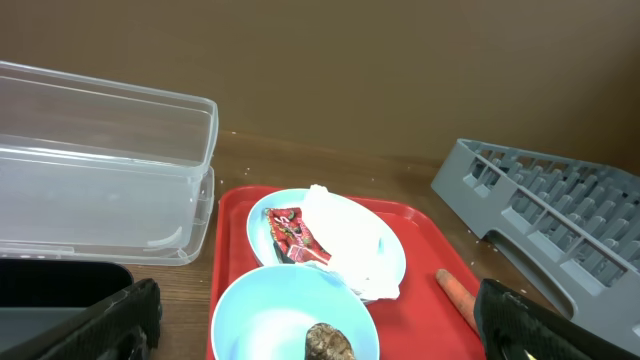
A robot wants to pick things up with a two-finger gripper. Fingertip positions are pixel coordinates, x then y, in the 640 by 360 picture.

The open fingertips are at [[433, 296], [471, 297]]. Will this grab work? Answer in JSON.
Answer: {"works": true}

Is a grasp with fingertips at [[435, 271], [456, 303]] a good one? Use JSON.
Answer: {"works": false, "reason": "finger_hits_object"}

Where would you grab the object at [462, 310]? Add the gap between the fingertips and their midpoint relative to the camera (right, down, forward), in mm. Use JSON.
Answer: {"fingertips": [[441, 304], [474, 306]], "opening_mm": 43, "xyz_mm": [150, 136, 352]}

